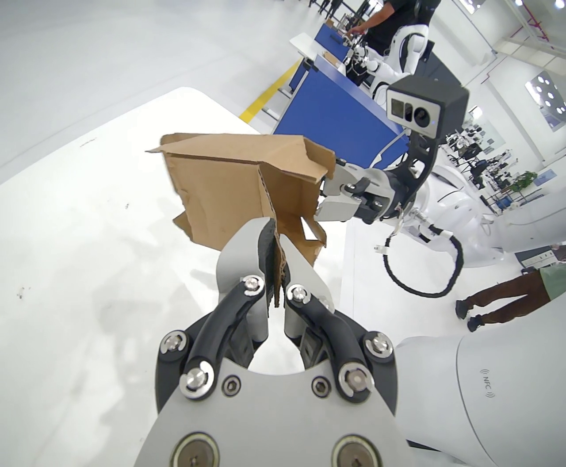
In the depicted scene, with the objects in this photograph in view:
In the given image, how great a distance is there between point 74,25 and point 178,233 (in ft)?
8.170

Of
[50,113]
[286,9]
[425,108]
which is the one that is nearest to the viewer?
[425,108]

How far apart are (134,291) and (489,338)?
55.1 centimetres

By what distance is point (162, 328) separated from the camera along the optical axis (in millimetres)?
283

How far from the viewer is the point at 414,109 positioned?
17.9 cm

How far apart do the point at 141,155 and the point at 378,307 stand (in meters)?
1.860

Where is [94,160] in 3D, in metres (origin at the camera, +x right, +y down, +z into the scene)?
(-0.307, -0.133, 0.343)

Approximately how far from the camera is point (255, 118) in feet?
6.692

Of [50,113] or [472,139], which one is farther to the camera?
[472,139]

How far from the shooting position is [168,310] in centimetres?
29.8

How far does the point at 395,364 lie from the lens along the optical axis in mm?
66

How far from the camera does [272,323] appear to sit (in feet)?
1.200

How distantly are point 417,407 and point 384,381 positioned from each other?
411 mm

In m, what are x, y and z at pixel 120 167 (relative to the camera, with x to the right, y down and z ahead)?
(-0.273, -0.125, 0.360)

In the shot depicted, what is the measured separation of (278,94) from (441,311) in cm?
306.7

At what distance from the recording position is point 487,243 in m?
0.293

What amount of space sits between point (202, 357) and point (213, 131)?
57.8cm

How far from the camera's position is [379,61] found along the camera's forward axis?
166.3cm

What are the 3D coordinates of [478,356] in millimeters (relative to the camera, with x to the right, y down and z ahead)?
(316, 183, 303)

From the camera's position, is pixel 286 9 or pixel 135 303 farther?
pixel 286 9

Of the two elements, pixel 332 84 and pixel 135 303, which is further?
pixel 332 84

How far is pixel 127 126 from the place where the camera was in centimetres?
40.7

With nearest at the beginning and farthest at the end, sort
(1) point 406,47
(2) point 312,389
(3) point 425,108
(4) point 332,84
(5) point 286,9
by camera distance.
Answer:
(2) point 312,389 → (3) point 425,108 → (4) point 332,84 → (1) point 406,47 → (5) point 286,9
